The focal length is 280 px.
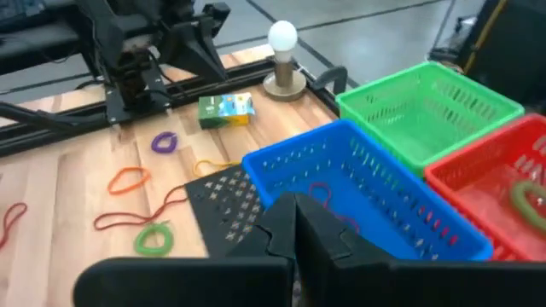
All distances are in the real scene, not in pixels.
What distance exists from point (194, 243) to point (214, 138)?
8.43 inches

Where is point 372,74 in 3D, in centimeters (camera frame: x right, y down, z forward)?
(85.0, -67.4, 230.1)

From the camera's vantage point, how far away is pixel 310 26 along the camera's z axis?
9.869ft

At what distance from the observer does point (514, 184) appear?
0.846 feet

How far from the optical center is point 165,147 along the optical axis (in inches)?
20.09

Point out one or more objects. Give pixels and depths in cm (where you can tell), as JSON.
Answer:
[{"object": "blue basket", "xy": [367, 196], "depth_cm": 26.1}, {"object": "band", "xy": [328, 192]}]

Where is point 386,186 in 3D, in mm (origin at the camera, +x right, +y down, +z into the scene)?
(100, 27, 239)

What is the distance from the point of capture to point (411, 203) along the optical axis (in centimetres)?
21.9

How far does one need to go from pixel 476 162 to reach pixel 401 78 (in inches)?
4.80

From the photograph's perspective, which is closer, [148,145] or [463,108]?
[463,108]

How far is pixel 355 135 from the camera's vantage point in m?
0.255

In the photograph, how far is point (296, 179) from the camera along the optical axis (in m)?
0.274

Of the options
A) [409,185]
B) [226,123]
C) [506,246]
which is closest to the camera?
[506,246]

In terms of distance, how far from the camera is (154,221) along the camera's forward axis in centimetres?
41.0

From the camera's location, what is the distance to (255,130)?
548 millimetres

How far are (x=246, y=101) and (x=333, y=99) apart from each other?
0.610 feet

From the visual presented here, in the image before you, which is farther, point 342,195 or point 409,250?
point 342,195

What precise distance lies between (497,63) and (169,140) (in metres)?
2.314
